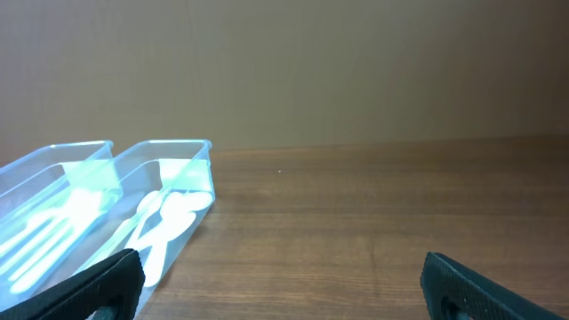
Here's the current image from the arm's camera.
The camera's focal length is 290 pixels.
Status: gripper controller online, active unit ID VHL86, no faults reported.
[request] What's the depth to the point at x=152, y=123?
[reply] Around 641 millimetres.
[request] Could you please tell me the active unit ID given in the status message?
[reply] The active unit ID is VHL86.
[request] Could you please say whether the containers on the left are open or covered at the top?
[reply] Open at the top
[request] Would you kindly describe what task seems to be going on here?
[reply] The gripper may be about to sort or handle utensils, though it isn't holding anything yet.
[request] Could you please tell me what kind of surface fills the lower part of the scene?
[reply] It is a brown wooden surface with visible plank lines.
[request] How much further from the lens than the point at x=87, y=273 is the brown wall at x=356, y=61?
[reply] Around 477 millimetres.
